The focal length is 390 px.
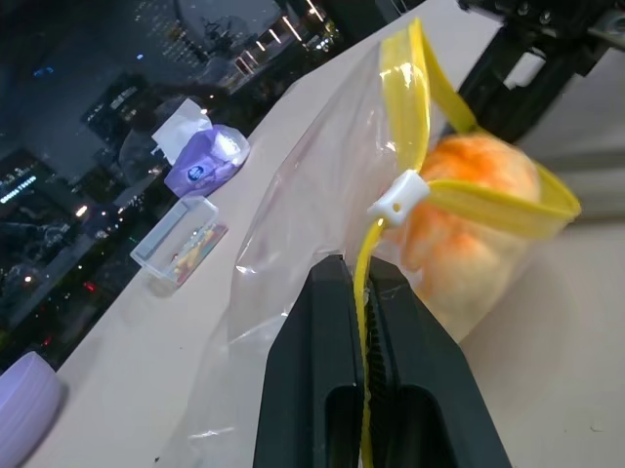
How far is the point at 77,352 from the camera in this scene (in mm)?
484

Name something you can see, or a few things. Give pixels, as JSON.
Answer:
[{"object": "clear plastic bag", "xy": [322, 225]}]

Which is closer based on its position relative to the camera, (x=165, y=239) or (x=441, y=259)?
(x=441, y=259)

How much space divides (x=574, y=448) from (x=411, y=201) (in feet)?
0.29

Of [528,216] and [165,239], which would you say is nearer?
[528,216]

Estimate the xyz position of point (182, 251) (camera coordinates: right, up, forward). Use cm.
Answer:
(-14.5, -1.7, 43.4)

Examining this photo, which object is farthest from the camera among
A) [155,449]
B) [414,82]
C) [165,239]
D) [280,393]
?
[165,239]

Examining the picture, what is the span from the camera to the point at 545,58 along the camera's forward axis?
158 millimetres

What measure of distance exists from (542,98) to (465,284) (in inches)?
3.95

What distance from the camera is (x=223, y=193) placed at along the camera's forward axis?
1.852 feet

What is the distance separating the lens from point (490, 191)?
105 millimetres

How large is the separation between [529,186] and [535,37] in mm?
78

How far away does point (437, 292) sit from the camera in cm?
11.8

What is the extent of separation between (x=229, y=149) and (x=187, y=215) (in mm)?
169

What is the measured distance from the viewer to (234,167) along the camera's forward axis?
582mm

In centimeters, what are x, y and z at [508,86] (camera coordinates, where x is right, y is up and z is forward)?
(8.6, 6.5, 16.6)

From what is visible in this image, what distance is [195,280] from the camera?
394 millimetres

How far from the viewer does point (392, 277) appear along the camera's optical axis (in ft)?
0.26
